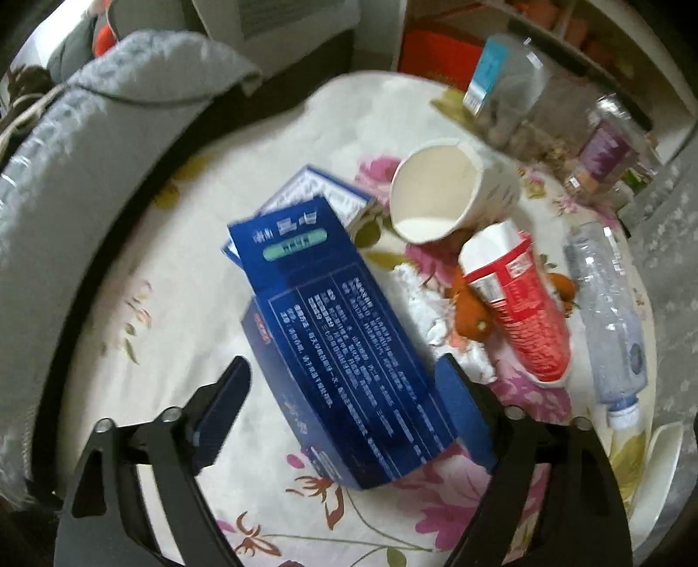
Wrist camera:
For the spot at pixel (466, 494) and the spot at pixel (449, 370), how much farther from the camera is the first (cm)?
2.2 cm

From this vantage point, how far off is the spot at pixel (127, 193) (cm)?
16.8 cm

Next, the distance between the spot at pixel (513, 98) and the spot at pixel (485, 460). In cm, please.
29.4 cm

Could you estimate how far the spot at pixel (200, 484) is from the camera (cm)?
11.6 cm

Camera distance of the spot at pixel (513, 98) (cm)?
17.5 cm

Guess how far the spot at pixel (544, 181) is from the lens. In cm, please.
22.6 cm

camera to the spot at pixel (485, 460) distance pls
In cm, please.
6.1 cm

